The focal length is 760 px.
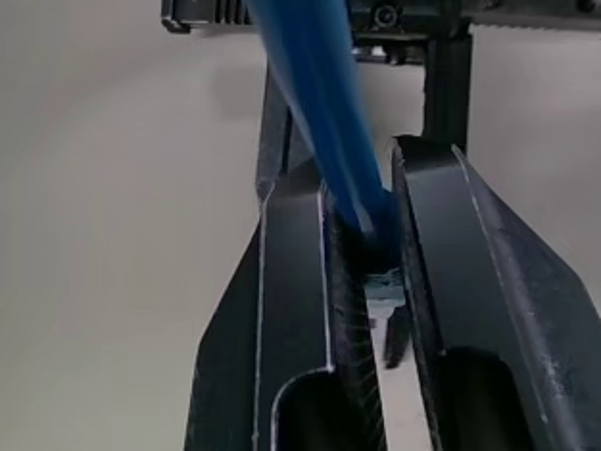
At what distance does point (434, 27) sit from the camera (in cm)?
15.6

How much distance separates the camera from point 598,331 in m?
0.067

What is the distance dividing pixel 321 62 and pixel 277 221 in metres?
0.028

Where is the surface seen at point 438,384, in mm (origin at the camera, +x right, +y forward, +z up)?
(12, 66, -13)

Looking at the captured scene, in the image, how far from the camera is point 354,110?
62 mm

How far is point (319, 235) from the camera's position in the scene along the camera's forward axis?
0.258 ft

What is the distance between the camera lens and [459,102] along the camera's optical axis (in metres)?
0.164

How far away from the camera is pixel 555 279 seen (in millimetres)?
71

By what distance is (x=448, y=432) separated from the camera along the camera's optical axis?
0.213 feet

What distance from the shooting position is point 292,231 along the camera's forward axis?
8.0 cm

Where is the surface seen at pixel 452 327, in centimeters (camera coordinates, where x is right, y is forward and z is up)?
(1.3, 6.6, -0.9)

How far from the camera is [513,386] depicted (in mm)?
62

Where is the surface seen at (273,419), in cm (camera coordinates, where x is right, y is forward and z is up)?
(-0.2, 6.4, -1.6)
